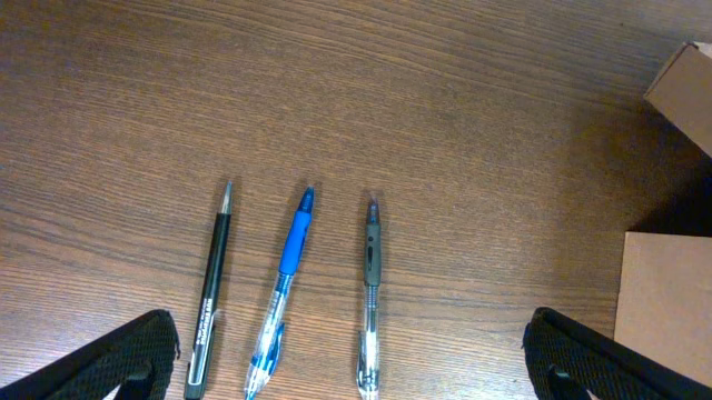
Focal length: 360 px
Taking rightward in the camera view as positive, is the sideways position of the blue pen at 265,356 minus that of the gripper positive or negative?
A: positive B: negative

B

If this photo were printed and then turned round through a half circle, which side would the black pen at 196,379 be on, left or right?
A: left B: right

B

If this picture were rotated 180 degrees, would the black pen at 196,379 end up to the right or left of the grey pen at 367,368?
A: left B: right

B

